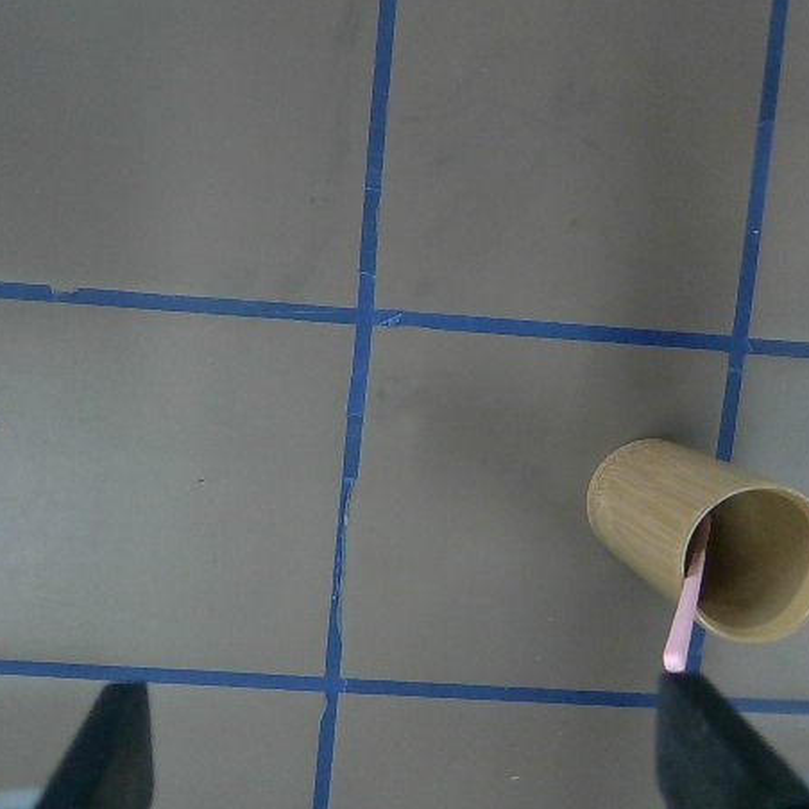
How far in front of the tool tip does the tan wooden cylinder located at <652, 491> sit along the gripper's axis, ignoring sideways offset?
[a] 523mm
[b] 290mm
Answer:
b
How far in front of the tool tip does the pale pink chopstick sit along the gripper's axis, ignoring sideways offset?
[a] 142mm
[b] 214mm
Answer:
b
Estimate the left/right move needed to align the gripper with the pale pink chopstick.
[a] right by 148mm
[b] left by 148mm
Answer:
a
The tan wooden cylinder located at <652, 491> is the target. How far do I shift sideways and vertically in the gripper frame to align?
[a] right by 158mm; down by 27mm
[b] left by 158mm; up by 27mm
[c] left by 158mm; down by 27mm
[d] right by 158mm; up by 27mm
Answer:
a
